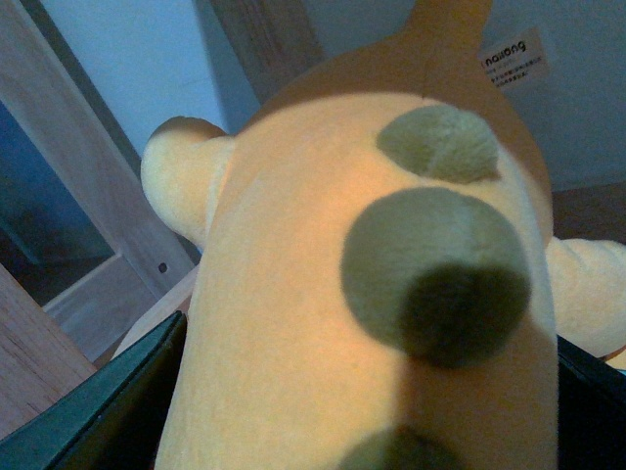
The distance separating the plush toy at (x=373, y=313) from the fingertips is 4.4 cm.
